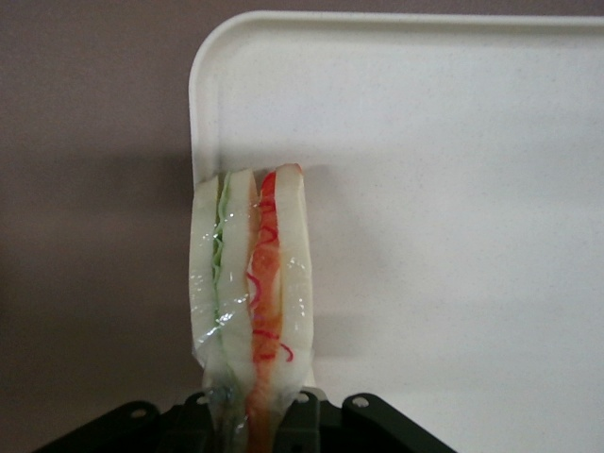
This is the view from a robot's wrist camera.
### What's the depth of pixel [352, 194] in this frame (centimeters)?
about 19.0 centimeters

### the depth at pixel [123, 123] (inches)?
about 7.4 inches

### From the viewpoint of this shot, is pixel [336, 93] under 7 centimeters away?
no

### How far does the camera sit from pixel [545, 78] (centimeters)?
about 17.1 centimeters

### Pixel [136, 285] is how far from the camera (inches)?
about 8.4 inches

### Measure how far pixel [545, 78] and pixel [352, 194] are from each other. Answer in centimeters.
about 10.5 centimeters

